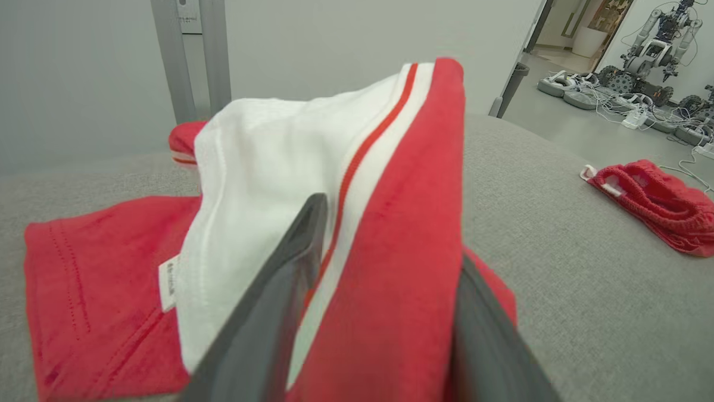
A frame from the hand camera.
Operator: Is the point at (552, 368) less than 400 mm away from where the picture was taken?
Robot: yes
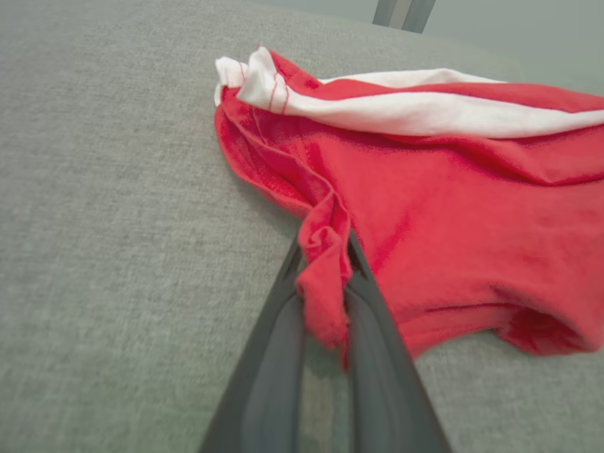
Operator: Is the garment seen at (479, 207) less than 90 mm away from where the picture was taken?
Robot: no
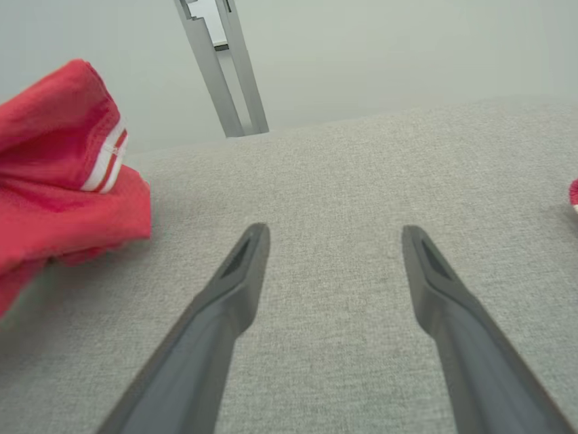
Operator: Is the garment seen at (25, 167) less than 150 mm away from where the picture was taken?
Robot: no
